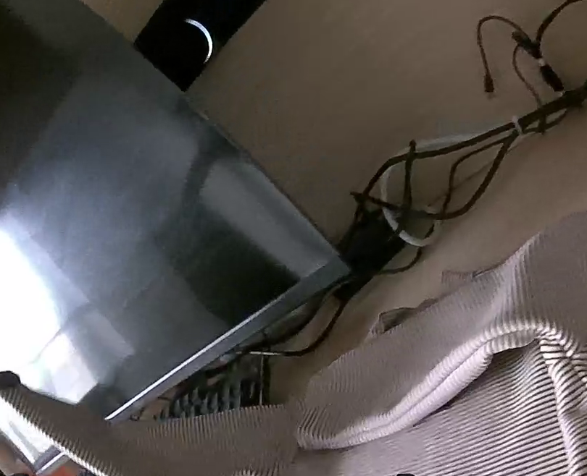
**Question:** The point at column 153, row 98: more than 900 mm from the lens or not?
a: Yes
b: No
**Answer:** b

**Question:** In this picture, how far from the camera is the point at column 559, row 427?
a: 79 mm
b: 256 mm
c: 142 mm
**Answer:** b

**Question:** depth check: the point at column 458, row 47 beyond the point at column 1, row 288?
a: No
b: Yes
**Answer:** a

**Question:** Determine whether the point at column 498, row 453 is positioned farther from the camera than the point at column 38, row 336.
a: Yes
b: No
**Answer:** b

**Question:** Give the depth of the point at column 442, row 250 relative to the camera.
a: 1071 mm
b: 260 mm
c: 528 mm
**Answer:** c

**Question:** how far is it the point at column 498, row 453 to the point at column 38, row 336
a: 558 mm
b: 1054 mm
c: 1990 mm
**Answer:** a

